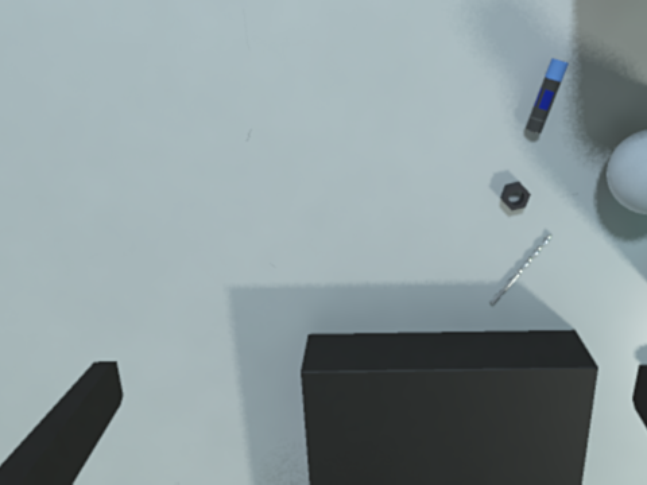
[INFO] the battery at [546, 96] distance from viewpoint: 35.1 cm
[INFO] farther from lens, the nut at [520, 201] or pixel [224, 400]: Pixel [224, 400]
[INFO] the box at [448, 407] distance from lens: 39.3 cm
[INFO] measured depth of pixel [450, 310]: 42.1 cm
